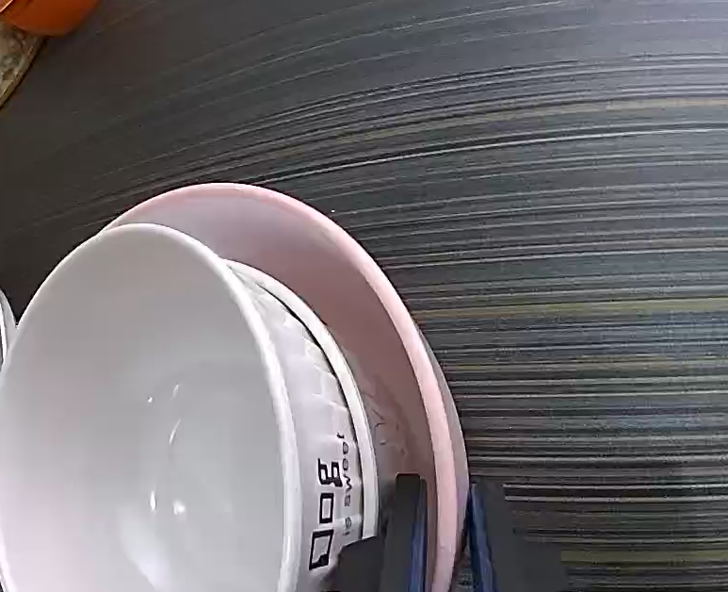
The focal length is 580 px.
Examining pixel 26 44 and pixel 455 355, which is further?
pixel 26 44

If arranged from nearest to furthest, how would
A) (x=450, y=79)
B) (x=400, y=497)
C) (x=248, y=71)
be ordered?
(x=400, y=497) < (x=450, y=79) < (x=248, y=71)

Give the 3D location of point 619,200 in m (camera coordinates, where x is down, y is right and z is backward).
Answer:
(-0.031, 0.079, -0.167)

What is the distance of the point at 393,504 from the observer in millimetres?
107

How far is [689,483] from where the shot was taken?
13.6cm

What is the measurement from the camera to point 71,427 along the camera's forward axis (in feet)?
0.483

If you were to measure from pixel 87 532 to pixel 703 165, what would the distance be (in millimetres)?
216

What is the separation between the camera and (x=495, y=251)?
181 millimetres

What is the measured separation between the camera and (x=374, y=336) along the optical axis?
122mm

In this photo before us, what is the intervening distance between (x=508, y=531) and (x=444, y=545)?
15mm

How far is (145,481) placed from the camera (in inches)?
6.05

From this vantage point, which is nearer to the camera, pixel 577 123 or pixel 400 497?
pixel 400 497

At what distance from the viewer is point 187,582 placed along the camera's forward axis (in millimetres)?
143

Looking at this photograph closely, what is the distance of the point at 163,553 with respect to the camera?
0.148 m

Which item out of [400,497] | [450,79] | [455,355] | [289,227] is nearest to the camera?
[400,497]

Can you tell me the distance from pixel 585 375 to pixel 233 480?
10.3 centimetres

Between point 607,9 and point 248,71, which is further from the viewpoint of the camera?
point 248,71

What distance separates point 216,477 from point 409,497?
66 millimetres

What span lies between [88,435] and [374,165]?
13.4 centimetres

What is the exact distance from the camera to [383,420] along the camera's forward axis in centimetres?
11.6

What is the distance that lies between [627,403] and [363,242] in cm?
10.4

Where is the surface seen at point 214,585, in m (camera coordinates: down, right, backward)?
(0.077, -0.043, -0.140)

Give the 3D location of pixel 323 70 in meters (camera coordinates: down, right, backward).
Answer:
(-0.097, -0.019, -0.238)
